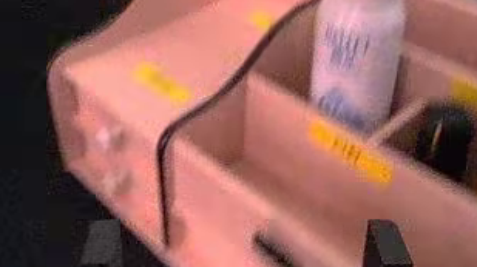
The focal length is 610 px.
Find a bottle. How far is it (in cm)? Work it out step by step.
Position in the image: (361, 8)
Opposite edges: (317, 22), (402, 34)
Size in the image = √((402 - 317)² + (34 - 22)²) = 86 px
True size ≈ 4.2 cm
Depth = focal length × true size / size in the image = 610 × 4.2 / 86 = 29.8 cm
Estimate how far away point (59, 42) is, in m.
0.583
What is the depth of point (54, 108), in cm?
40.1
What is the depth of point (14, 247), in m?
0.377
